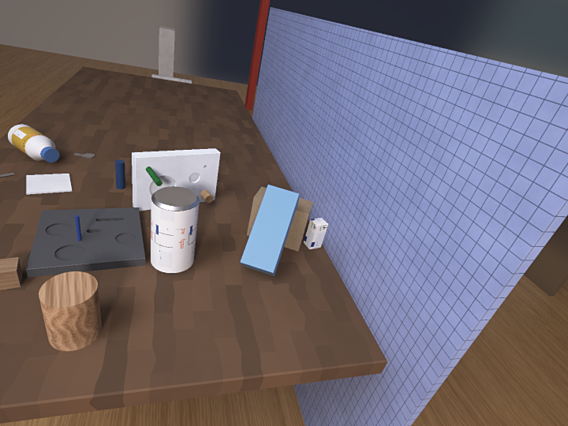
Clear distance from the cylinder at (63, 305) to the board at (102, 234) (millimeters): 80
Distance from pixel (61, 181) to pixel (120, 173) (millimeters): 114
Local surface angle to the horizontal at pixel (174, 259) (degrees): 90
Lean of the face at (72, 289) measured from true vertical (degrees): 90
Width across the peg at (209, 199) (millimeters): 18
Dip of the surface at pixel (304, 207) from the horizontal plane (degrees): 0
